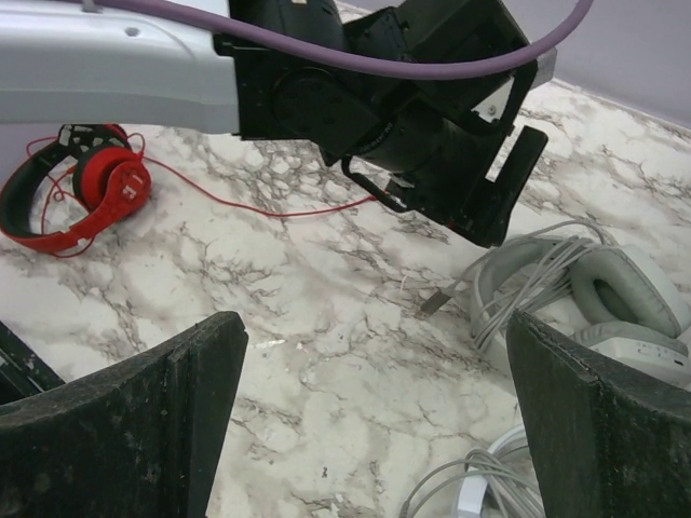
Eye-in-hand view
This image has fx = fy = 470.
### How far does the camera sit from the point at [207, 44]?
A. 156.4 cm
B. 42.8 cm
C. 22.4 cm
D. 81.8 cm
C. 22.4 cm

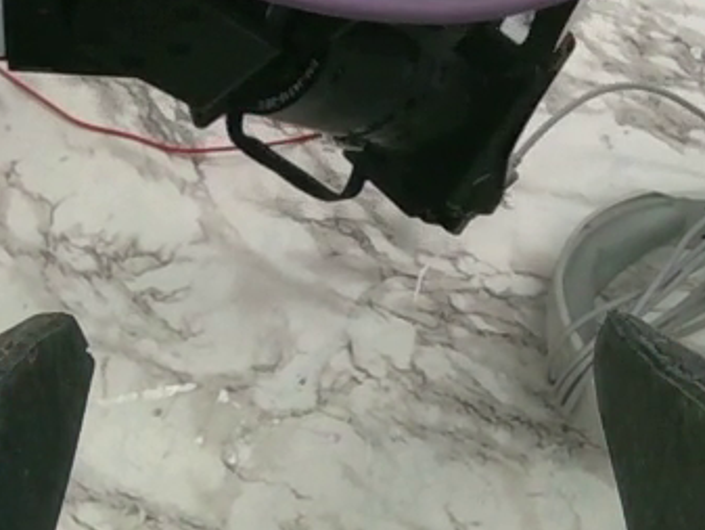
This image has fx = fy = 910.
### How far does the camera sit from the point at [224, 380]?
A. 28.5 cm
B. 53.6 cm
B. 53.6 cm

